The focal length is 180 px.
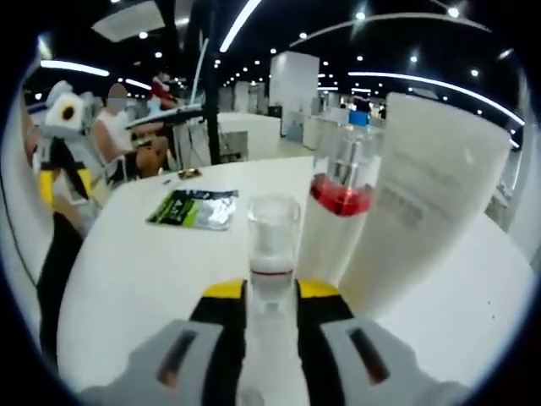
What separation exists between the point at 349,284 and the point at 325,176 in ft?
0.223

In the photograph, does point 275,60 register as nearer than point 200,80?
No

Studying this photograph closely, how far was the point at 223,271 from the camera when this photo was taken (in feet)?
0.629

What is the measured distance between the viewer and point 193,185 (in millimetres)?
384

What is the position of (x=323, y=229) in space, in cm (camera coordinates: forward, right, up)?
(10.1, 3.1, -1.7)

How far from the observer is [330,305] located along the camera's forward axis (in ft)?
0.249

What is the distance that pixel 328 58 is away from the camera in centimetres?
345.7

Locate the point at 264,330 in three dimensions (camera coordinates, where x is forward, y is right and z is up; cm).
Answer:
(13.2, -0.7, -12.0)

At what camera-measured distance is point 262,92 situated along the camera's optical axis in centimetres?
455.8

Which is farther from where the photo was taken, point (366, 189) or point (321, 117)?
point (321, 117)

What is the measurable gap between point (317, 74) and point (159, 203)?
4.720 m

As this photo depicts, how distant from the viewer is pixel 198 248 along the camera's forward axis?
0.727 ft

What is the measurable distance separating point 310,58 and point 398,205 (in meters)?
4.884

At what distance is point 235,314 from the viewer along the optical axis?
0.232ft

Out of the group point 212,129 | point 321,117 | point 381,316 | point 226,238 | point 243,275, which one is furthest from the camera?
point 321,117

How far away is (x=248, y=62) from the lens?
13.154ft

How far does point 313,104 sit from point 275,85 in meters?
1.113

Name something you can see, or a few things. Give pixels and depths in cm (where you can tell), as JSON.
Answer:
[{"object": "red band", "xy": [338, 199]}, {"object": "clear cap", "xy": [272, 237]}, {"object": "big white tube", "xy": [427, 194]}, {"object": "packet", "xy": [193, 207], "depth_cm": 30.3}]
